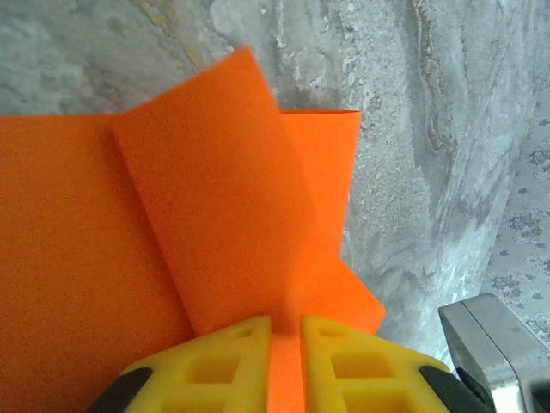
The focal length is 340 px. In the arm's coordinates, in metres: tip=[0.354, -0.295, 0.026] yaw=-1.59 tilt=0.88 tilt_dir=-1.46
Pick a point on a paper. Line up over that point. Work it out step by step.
Paper: pixel (216, 214)
Where the gripper would land: (283, 333)
Gap right in the picture ≈ -0.019 m
Gap up in the picture ≈ 0.040 m
Picture right, in the arm's axes = (cos(yaw), sin(yaw)) = (cos(-1.59), sin(-1.59)) = (-0.019, -1.000)
Picture up, in the arm's axes = (-sin(yaw), cos(yaw)) = (1.000, -0.019)
Move = gap right × picture right + gap up × picture up = -0.019 × (-0.019, -1.000) + 0.040 × (1.000, -0.019) = (0.040, 0.018) m
Target = tip + move = (0.354, -0.295) + (0.040, 0.018) = (0.394, -0.277) m
Length of the move = √(0.040² + 0.018²) = 0.044 m
Lined up before moving (within 0.02 m)? 0.044 ≥ 0.02, so no
